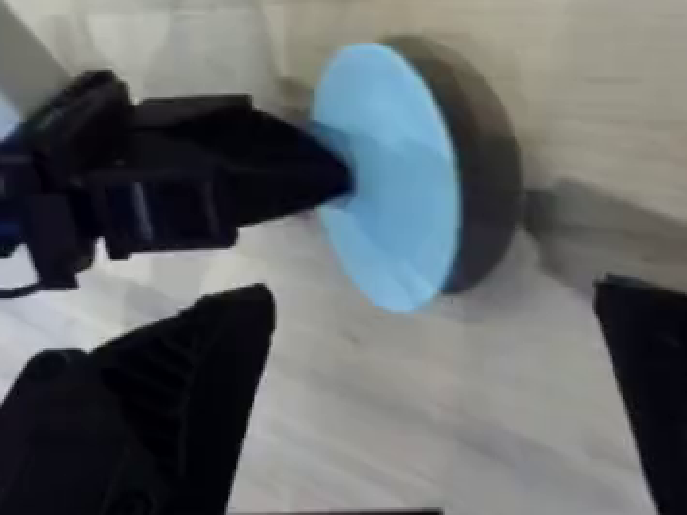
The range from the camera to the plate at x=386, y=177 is 30.3cm.
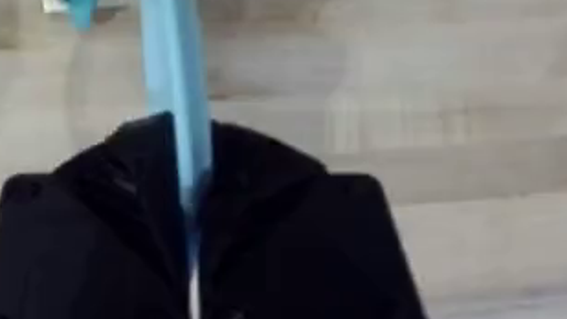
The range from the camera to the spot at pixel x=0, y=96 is 45.7cm.
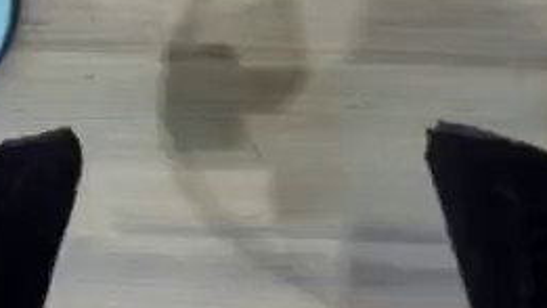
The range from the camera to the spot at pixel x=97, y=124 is 37.1cm.
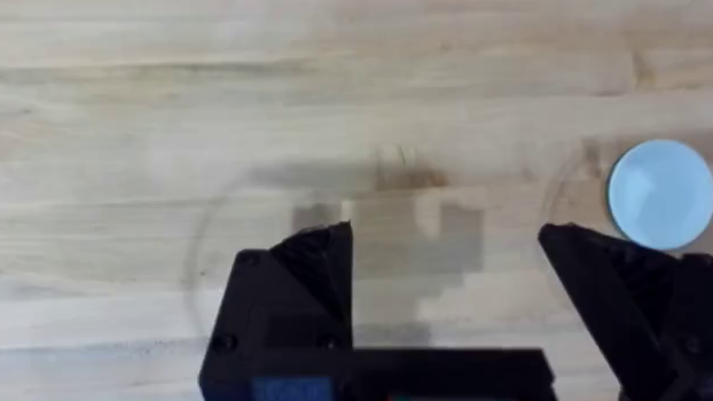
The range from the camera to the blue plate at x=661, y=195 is 43.9cm.
